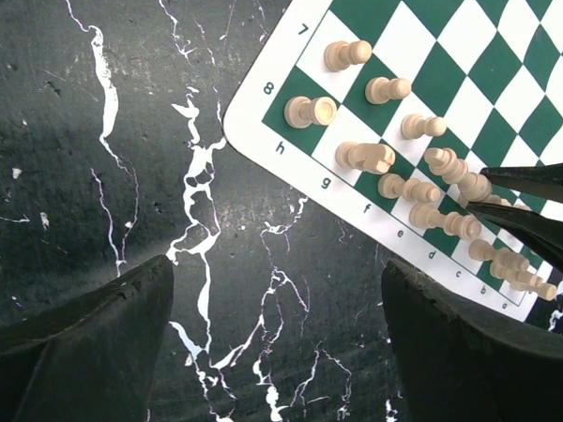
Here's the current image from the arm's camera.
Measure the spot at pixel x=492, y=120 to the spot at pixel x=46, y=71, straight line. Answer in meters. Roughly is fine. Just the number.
0.29
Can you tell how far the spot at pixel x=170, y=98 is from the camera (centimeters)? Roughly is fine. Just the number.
20
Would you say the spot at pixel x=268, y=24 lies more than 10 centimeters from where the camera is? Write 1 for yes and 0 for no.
1
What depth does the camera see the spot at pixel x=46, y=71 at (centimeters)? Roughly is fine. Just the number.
18
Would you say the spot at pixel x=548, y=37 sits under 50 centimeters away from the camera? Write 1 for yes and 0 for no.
1
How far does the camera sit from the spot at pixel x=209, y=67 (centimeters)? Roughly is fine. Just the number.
21
